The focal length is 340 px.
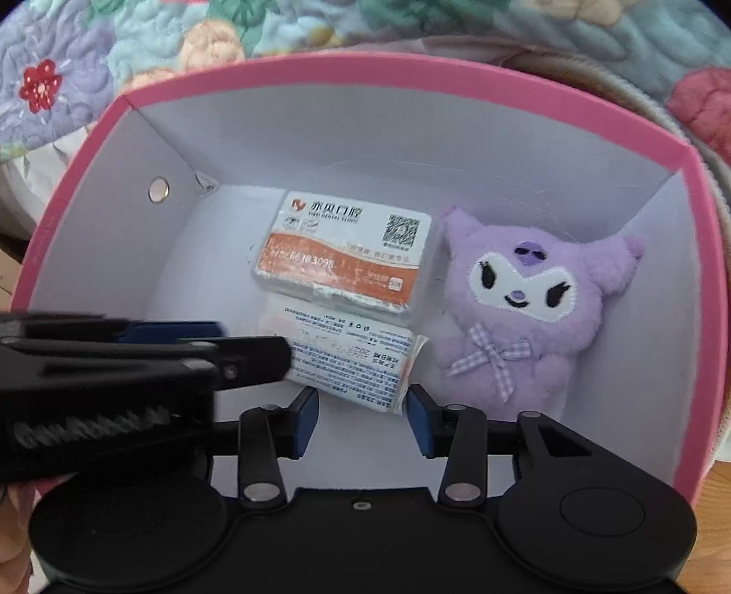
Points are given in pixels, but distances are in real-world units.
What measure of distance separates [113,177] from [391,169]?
162 mm

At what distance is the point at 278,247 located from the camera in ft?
0.546

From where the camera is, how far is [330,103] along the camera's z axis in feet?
0.400

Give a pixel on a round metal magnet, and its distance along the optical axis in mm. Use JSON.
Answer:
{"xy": [158, 189], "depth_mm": 193}

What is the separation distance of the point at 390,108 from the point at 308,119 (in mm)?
41

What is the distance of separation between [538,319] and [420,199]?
3.26 inches

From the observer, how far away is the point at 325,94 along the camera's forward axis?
0.386 ft

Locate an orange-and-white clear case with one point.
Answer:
(346, 255)

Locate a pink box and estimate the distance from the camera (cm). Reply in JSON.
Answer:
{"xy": [411, 68], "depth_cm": 9.4}

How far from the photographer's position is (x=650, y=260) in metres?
0.098

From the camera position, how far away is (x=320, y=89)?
0.115 meters

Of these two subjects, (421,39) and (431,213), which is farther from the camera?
(431,213)

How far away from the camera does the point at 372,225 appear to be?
0.521 ft

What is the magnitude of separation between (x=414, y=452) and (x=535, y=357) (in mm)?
73

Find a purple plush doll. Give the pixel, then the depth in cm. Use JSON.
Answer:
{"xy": [530, 311], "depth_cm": 12.7}

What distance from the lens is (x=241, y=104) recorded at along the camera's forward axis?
135 mm

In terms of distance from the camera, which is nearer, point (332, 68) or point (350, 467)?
point (332, 68)

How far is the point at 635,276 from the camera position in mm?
110

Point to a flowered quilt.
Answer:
(136, 41)

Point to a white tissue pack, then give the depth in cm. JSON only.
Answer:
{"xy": [357, 357], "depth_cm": 15.6}

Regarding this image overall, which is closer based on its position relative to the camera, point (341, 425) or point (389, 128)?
point (389, 128)

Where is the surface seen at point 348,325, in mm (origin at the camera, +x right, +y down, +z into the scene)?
(-5, 5, 161)

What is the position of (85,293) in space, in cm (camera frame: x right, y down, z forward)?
(-16.3, -1.3, 15.8)
